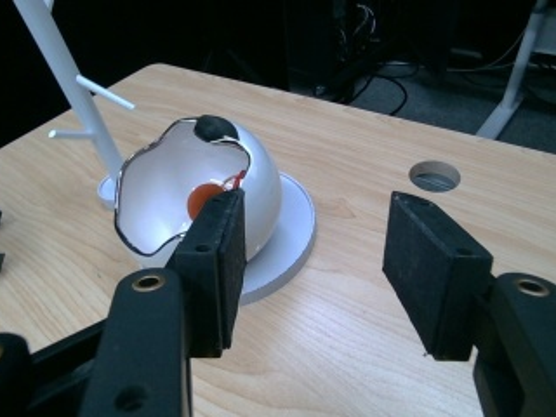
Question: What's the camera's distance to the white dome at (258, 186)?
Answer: 26.1 centimetres

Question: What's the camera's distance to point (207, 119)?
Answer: 28.6 centimetres

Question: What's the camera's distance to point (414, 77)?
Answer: 174.9 centimetres

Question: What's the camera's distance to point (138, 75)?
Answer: 65.6 centimetres

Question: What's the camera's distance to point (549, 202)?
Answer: 33.3 centimetres

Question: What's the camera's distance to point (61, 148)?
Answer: 52.1 centimetres

